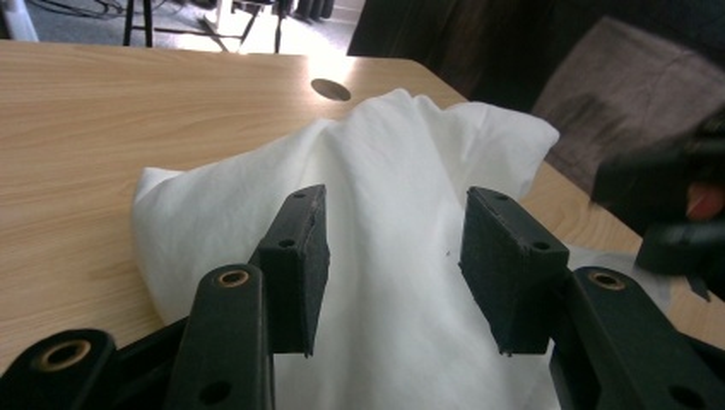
camera range to the surface at (361, 31): 141.7 cm.
the surface at (606, 33) depth: 110.1 cm.
nearer to lens (the surface at (253, 38) / the surface at (2, 178)): The surface at (2, 178).
